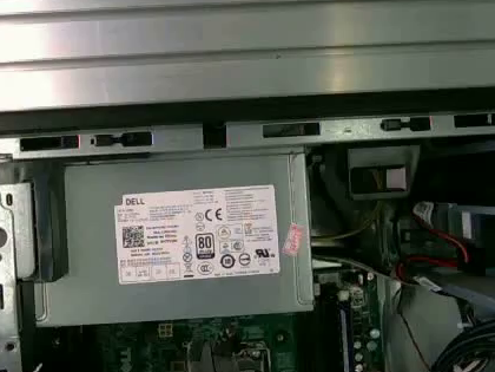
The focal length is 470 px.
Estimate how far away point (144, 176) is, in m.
0.22
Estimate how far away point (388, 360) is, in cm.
36.1
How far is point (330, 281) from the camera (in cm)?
36.1
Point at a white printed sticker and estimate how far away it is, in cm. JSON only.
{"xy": [213, 232], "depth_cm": 22.4}
